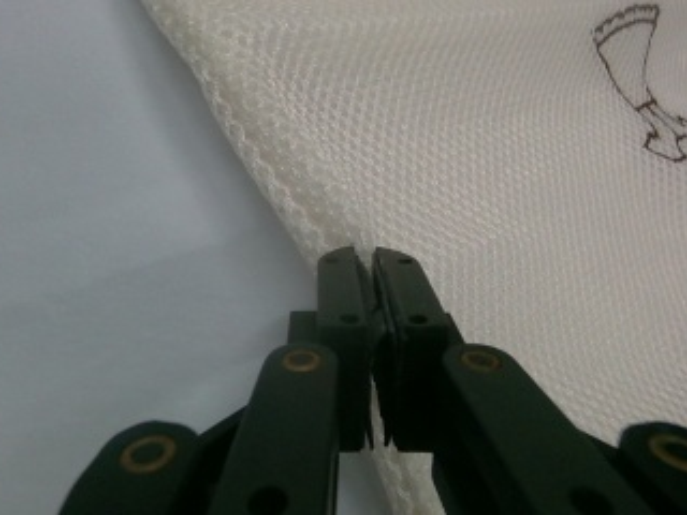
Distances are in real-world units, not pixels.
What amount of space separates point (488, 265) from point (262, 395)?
0.124 meters

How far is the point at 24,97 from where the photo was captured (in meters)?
0.118

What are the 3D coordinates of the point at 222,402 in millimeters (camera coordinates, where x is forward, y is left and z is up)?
(120, 32, -38)

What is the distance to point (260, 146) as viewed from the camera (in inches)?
4.83

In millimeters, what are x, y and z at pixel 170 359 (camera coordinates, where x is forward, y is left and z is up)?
(117, 44, -26)

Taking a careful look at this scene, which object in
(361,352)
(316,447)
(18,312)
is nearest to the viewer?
(316,447)

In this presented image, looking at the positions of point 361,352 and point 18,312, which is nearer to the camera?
point 361,352

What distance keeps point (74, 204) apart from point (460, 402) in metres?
0.106

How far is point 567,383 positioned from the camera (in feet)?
0.580

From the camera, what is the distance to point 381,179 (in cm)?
15.5

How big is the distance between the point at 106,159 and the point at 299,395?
95 mm

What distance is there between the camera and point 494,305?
0.548ft

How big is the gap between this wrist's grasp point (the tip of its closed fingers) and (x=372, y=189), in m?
0.047

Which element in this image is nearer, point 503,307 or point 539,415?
point 539,415

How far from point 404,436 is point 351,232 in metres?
0.059

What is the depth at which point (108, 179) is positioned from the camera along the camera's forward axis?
0.122m

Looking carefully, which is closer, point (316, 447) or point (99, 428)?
point (316, 447)

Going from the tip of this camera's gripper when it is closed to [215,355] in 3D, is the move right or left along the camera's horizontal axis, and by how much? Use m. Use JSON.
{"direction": "left", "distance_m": 0.038}

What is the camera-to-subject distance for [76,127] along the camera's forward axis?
4.81 inches

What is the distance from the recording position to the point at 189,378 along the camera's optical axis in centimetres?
11.8

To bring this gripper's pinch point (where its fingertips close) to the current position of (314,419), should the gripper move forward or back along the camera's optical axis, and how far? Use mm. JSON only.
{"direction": "back", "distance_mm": 55}

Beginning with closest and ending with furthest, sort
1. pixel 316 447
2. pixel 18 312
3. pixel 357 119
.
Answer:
pixel 316 447, pixel 18 312, pixel 357 119

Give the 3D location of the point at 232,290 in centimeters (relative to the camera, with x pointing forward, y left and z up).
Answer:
(12.9, 3.1, -0.9)

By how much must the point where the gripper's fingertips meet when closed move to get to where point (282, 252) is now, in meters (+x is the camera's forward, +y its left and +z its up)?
(0.010, 0.020, 0.009)

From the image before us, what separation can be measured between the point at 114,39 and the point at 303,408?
12.7cm

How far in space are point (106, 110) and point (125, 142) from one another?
1.1 centimetres

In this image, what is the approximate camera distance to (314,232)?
121 millimetres
